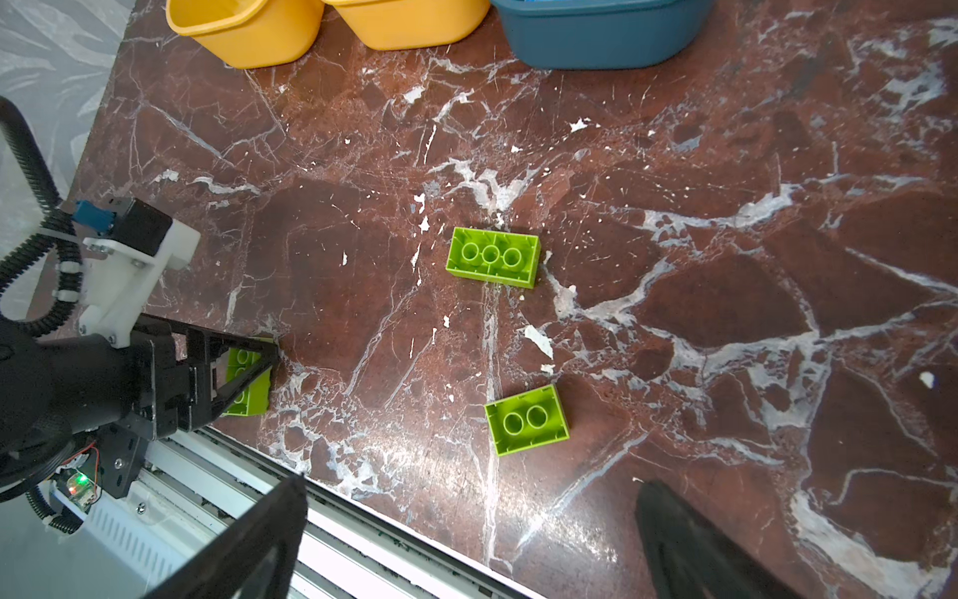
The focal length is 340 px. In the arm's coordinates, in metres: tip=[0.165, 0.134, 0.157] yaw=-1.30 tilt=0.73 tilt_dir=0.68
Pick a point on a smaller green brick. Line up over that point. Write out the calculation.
Smaller green brick: at (527, 419)
Going straight down, the gripper lands at: (531, 424)
Offset right in the image ~ -0.002 m
Offset up in the image ~ 0.003 m
Image right, in the arm's axes = (cos(yaw), sin(yaw)) = (cos(-1.30), sin(-1.30)) = (0.267, -0.964)
Image up, in the arm's axes = (-sin(yaw), cos(yaw)) = (0.964, 0.267)
Move = offset right * image right + offset up * image up = -0.002 * (0.267, -0.964) + 0.003 * (0.964, 0.267) = (0.002, 0.003) m
Target = tip + move = (0.165, 0.134) + (0.002, 0.003) = (0.167, 0.137) m
Distance to move = sqrt(0.002**2 + 0.003**2) = 0.004 m
Lined up before moving (within 0.02 m)? 0.004 < 0.02, so yes
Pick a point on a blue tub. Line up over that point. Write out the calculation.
Blue tub: at (560, 34)
Going straight down, the gripper lands at: (531, 424)
Offset right in the image ~ 0.033 m
Offset up in the image ~ 0.243 m
Image right, in the arm's axes = (cos(yaw), sin(yaw)) = (cos(-1.30), sin(-1.30)) = (0.267, -0.964)
Image up, in the arm's axes = (-sin(yaw), cos(yaw)) = (0.964, 0.267)
Move = offset right * image right + offset up * image up = 0.033 * (0.267, -0.964) + 0.243 * (0.964, 0.267) = (0.243, 0.033) m
Target = tip + move = (0.165, 0.134) + (0.243, 0.033) = (0.408, 0.167) m
Distance to move = sqrt(0.243**2 + 0.033**2) = 0.245 m
Lined up before moving (within 0.02 m)? 0.245 >= 0.02, so no
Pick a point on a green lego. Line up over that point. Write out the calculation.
Green lego: at (251, 404)
Going straight down, the gripper lands at: (531, 424)
Offset right in the image ~ -0.243 m
Offset up in the image ~ 0.005 m
Image right, in the arm's axes = (cos(yaw), sin(yaw)) = (cos(-1.30), sin(-1.30)) = (0.267, -0.964)
Image up, in the arm's axes = (-sin(yaw), cos(yaw)) = (0.964, 0.267)
Move = offset right * image right + offset up * image up = -0.243 * (0.267, -0.964) + 0.005 * (0.964, 0.267) = (-0.060, 0.236) m
Target = tip + move = (0.165, 0.134) + (-0.060, 0.236) = (0.105, 0.370) m
Distance to move = sqrt((-0.060)**2 + 0.236**2) = 0.244 m
Lined up before moving (within 0.02 m)? 0.244 >= 0.02, so no
